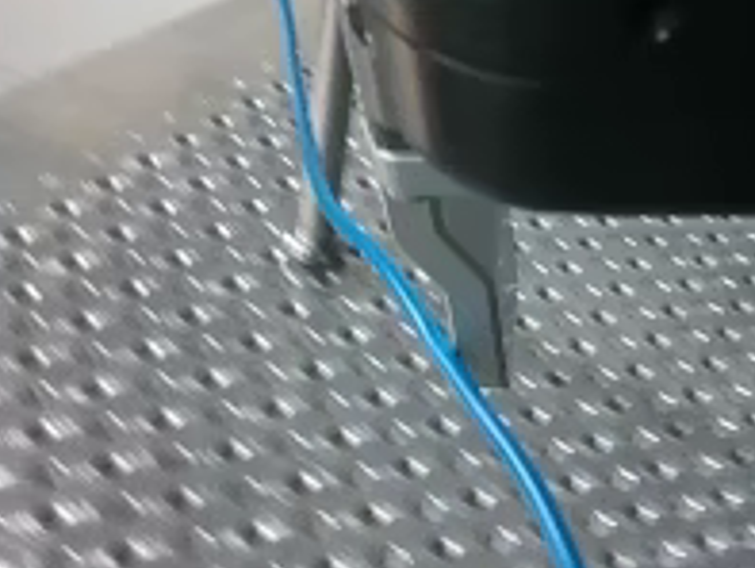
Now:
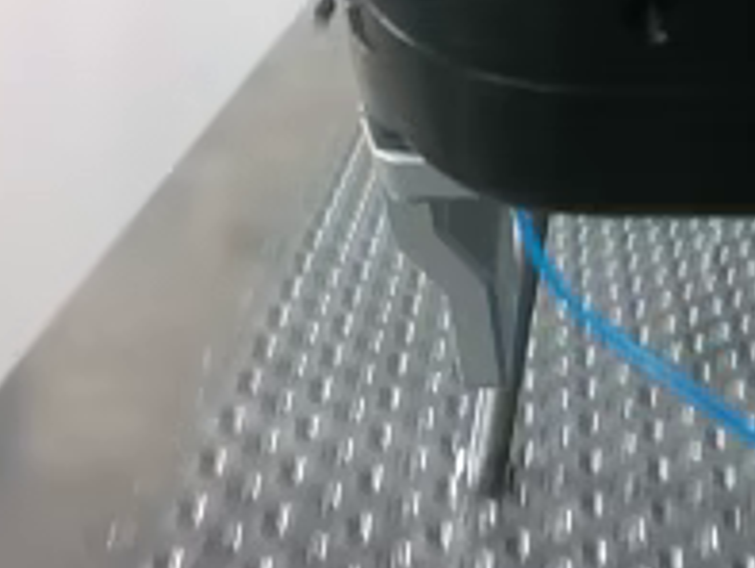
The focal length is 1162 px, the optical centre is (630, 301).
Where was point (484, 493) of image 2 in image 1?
[300, 272]
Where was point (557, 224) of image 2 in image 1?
hidden
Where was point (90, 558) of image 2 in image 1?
out of view
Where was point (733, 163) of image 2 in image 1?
on the gripper
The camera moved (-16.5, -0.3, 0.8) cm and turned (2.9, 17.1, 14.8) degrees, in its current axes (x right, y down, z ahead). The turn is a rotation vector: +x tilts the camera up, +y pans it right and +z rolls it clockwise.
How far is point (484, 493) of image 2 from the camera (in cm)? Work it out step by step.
Match in image 1: (300, 272)
Lens distortion: small
With the camera's turn undone = (300, 272) rotated by (-2.9, -17.1, -14.8) degrees = (-108, 478)
Parallax in x = -108 − 484 = -592 px
Pixels from centre = -108 − 630 = -738 px
Depth = (focal length × move right − pixels from centre × move ahead) / parallax = (1162 × (-16.5) − (-738) × 0.8) / (-592) = (-19173 − (-590.4)) / (-592) = -18582.6 / (-592) = 31.4 cm
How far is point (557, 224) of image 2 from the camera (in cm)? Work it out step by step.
Match in image 1: hidden, so can't triangulate
Depth by eye ≈ 48.4 cm
